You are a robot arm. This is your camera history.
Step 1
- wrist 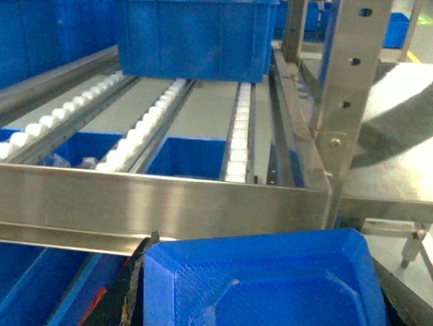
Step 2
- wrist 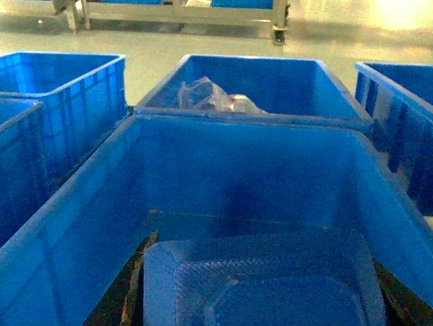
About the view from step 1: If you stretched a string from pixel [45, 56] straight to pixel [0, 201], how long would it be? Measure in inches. 18.3 inches.
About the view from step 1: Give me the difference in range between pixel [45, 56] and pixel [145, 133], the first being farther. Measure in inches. 8.6 inches.
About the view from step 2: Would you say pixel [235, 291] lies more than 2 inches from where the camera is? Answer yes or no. Yes.
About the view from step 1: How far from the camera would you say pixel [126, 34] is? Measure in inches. 31.2 inches.
